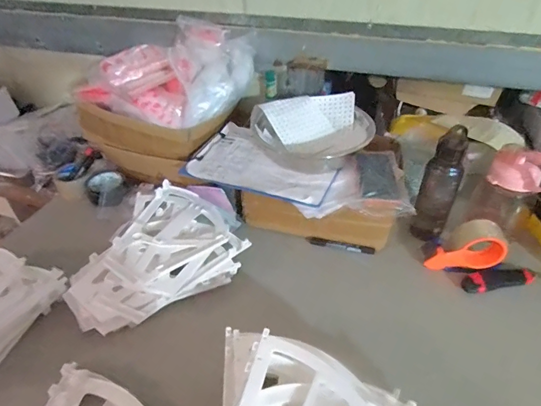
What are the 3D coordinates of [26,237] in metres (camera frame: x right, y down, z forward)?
(-0.562, 0.080, 0.876)

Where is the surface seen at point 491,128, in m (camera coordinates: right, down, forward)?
(0.522, -0.175, 0.895)

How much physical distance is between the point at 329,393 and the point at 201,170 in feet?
1.593

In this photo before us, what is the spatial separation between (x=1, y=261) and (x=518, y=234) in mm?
997

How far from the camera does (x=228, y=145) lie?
857 mm

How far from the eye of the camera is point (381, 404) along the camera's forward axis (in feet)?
1.602

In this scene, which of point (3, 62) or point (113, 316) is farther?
point (3, 62)

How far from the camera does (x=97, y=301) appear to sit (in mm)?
647

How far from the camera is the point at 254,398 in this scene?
455 millimetres

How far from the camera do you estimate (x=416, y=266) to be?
74.6 cm

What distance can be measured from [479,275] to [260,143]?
1.701 ft

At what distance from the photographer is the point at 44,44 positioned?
3.546ft

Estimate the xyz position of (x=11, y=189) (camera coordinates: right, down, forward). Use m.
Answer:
(-0.776, -0.041, 1.136)

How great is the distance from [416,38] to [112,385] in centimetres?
87.3

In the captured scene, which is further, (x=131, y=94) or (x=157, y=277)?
(x=131, y=94)

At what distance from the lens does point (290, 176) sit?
0.778 meters

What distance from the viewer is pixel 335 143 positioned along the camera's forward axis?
2.648ft

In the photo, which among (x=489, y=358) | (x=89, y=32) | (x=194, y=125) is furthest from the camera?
(x=89, y=32)

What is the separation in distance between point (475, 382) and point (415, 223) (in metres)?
0.325

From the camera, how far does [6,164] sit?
3.510ft

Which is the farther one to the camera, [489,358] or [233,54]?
[233,54]

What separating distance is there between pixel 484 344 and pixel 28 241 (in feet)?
3.111

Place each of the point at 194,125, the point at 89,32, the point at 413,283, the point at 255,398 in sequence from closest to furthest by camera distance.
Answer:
1. the point at 255,398
2. the point at 413,283
3. the point at 194,125
4. the point at 89,32
